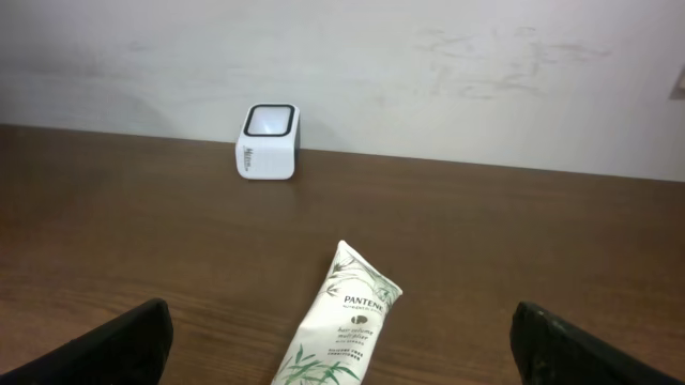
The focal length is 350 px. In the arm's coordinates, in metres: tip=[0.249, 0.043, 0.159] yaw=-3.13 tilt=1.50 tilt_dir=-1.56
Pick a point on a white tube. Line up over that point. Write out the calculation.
White tube: pixel (326, 358)
Spot straight below the gripper: below the image
Gap right in the image: about -0.010 m
Gap up in the image: about 0.084 m
Image right, in the arm's axes = (cos(yaw), sin(yaw)) = (cos(-3.13), sin(-3.13)) = (-1.000, -0.012)
Image up, in the arm's axes = (-sin(yaw), cos(yaw)) = (0.012, -1.000)
Move = gap right * image right + gap up * image up = -0.010 * (-1.000, -0.012) + 0.084 * (0.012, -1.000) = (0.011, -0.084) m
Target = tip + move = (0.249, 0.043) + (0.011, -0.084) = (0.260, -0.041) m
Length of the move = sqrt(0.011^2 + (-0.084)^2) = 0.085 m
Lined up before moving (within 0.02 m)? 0.085 >= 0.02, so no
